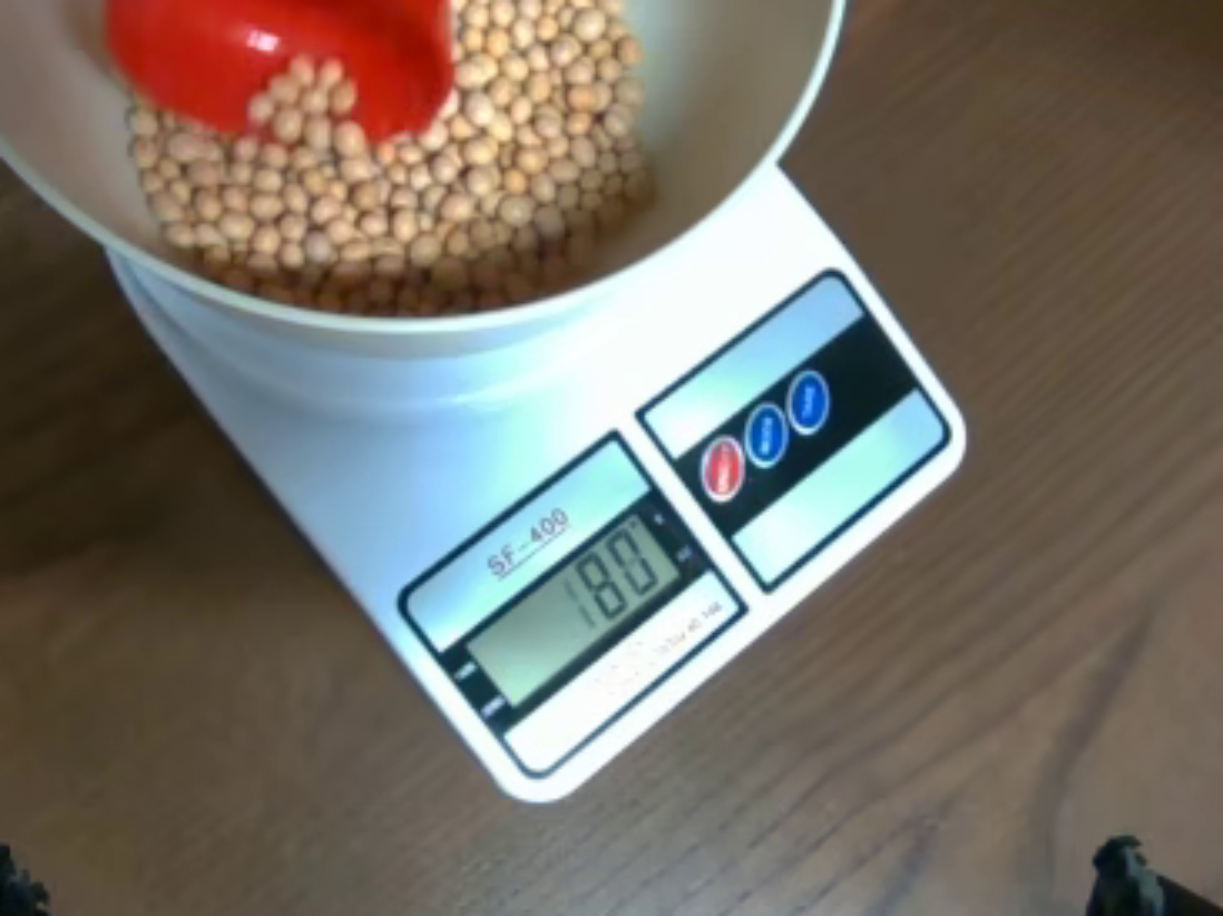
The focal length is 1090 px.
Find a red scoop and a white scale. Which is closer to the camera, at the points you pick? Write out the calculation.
Red scoop: at (218, 8), depth ≈ 21.9 cm
White scale: at (576, 499), depth ≈ 26.0 cm
Depths: 21.9 < 26.0
Closer: red scoop
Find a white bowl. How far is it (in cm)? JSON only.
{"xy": [740, 5], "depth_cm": 22.7}
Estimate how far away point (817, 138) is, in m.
0.308
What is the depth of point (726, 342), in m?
0.271
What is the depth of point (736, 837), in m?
0.272
